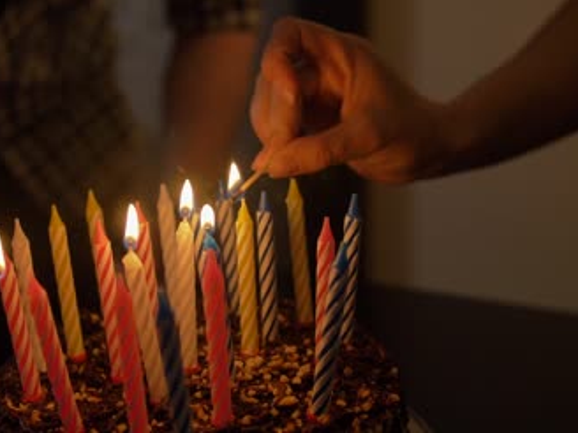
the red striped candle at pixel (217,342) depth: 0.357 m
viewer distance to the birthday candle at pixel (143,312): 0.358 m
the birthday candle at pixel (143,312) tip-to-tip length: 0.064 m
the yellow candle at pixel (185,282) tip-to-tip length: 0.064 m
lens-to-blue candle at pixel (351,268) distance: 0.371 m
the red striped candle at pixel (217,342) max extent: 0.055 m
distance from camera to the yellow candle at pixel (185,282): 0.382 m
